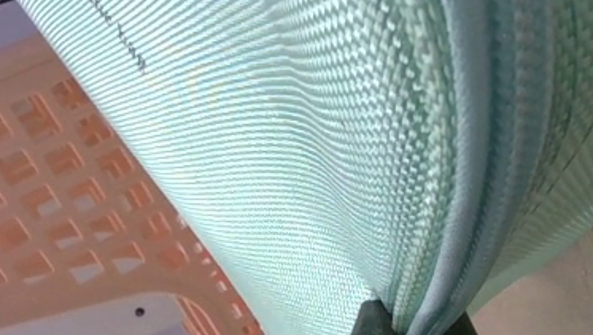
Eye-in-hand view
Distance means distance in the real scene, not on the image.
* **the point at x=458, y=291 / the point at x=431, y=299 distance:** 5 mm
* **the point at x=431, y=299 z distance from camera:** 107 mm
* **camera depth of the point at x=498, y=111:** 83 mm
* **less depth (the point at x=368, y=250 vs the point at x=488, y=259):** the point at x=488, y=259
